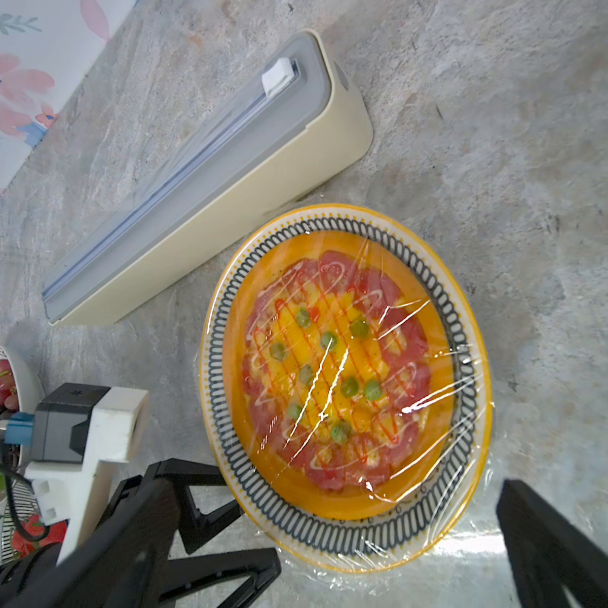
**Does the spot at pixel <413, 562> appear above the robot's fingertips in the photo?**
No.

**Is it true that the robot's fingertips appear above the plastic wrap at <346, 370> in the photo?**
No.

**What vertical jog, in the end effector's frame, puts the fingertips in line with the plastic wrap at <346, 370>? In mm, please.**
The up/down offset of the plastic wrap at <346, 370> from the tool axis, in the gripper's own frame, is 39 millimetres down.

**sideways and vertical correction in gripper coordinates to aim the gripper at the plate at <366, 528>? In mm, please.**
In the gripper's own frame, pointing the fingers straight at the plate at <366, 528> calls for a shift of 12 millimetres to the right and 104 millimetres down.

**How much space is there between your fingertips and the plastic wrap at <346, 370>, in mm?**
The straight-line distance between the gripper tips and the plastic wrap at <346, 370> is 114 millimetres.

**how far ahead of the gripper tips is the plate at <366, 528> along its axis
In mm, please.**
In the gripper's forward direction, the gap from the tips to the plate at <366, 528> measures 57 millimetres.

